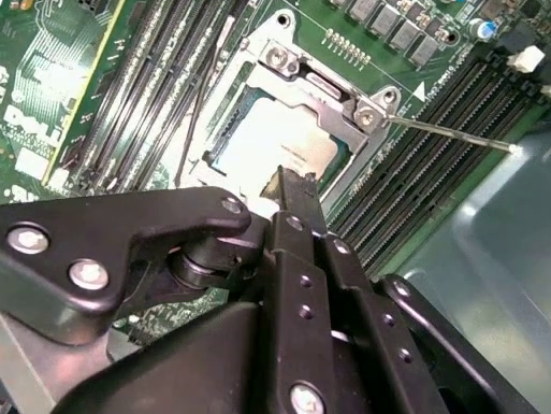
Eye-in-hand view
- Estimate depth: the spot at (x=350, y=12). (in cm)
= 16.7
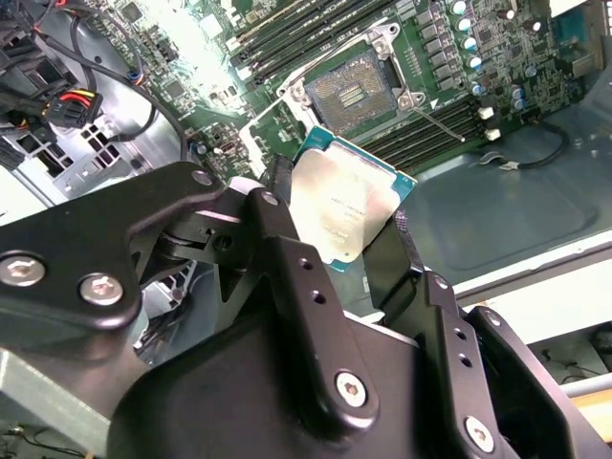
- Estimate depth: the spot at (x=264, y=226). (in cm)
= 9.7
